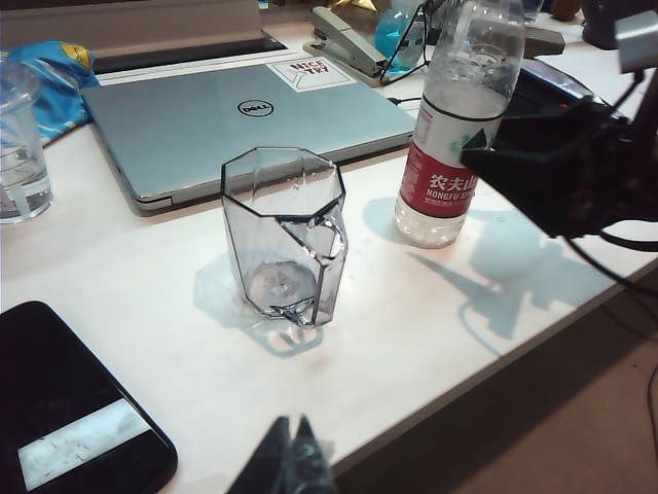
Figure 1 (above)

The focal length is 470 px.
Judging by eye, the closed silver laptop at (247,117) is 0.510 m from the camera.
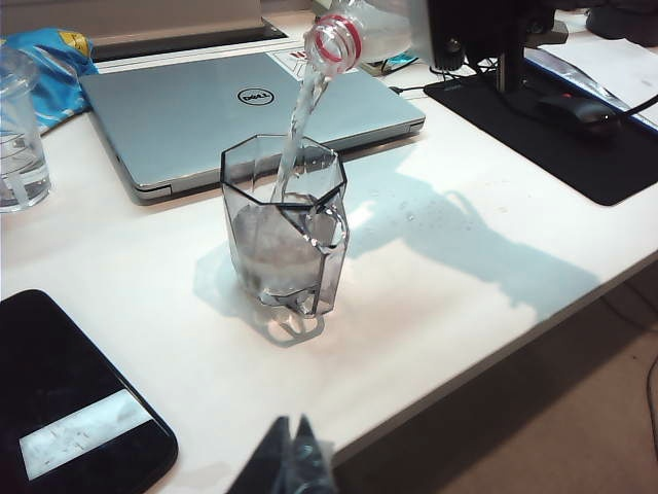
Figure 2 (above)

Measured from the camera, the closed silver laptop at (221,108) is 0.497 m away.
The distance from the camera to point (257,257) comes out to 0.299 m.
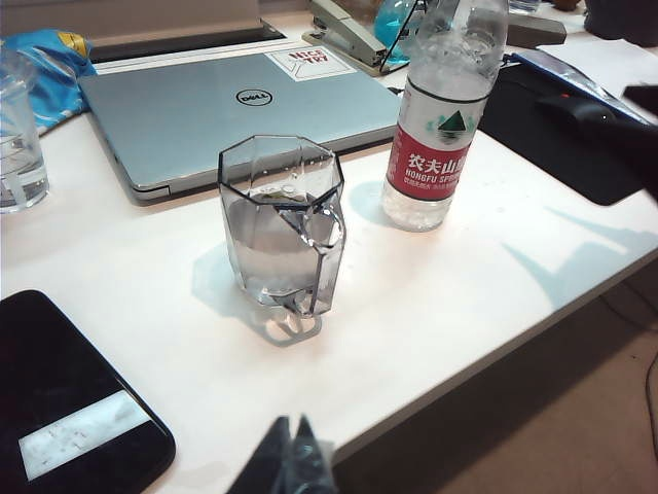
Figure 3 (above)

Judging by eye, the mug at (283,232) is 0.277 m from the camera.
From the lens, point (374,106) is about 0.536 m away.
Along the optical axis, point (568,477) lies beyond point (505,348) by 0.658 m.
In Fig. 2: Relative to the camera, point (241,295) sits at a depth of 0.345 m.
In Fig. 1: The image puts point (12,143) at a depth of 0.347 m.
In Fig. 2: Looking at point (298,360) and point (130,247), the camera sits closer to point (298,360).
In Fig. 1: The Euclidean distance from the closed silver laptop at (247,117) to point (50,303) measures 0.274 m.
